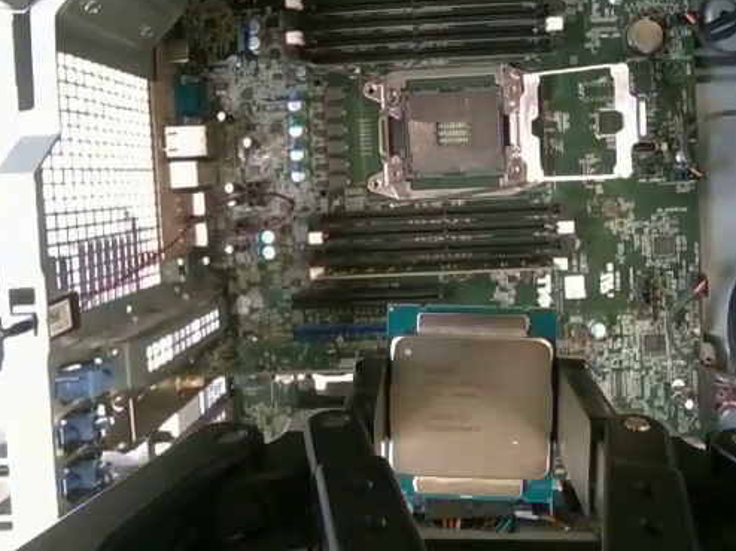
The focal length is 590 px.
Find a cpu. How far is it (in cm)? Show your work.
Location: (473, 414)
Endpoints: (465, 496), (469, 308)
Size in the image = √((469 - 465)² + (496 - 308)²) = 188 px
Physical size ≈ 5.0 cm
Distance = focal length × physical size / size in the image = 590 × 5.0 / 188 = 15.7 cm
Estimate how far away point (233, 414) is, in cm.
36.2
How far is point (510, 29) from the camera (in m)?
0.341
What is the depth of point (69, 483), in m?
0.237
